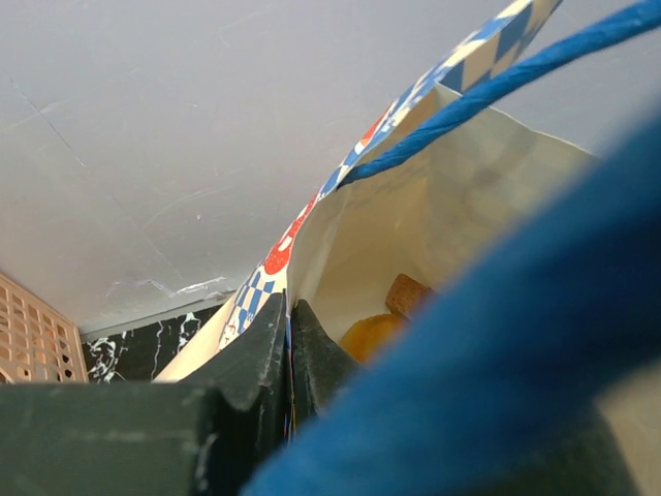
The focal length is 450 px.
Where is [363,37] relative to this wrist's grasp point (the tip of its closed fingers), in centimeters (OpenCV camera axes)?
(3.5, -16.4, 15.9)

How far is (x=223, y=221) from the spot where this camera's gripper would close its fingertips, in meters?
0.284

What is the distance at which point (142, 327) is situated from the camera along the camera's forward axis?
47.5 centimetres

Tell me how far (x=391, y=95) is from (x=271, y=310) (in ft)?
0.848

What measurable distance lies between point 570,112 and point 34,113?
414 millimetres

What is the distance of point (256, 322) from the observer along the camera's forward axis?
4.61 inches

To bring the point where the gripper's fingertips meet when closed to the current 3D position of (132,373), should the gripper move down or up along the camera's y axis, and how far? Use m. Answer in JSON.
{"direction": "down", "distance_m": 0.108}

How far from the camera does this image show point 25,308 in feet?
1.412

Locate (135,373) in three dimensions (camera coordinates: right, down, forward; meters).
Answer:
(-0.199, 0.128, 0.439)

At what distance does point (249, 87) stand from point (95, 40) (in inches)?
4.22

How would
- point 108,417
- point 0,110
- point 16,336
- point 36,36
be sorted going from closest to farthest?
point 108,417 → point 36,36 → point 0,110 → point 16,336

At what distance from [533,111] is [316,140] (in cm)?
17.0

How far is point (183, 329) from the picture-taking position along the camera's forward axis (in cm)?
45.5

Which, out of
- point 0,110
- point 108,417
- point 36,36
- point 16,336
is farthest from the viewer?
point 16,336

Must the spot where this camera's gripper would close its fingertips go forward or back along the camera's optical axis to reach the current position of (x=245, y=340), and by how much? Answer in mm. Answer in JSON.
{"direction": "back", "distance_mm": 45}

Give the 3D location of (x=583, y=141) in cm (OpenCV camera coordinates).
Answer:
(20.8, -8.9, 38.5)

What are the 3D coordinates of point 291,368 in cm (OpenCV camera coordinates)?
(-0.8, 2.6, 9.4)

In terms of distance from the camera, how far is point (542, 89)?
0.347m

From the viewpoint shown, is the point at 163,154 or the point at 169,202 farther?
the point at 169,202

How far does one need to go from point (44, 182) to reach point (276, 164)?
20.1 centimetres

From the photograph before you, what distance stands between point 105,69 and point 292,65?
0.132 m

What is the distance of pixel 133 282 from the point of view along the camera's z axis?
46.6 centimetres

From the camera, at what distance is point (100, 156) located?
1.158 feet

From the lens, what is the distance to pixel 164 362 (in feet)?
1.432

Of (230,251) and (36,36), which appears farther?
(230,251)

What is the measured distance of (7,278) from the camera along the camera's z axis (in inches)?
17.13

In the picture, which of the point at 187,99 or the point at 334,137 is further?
the point at 334,137
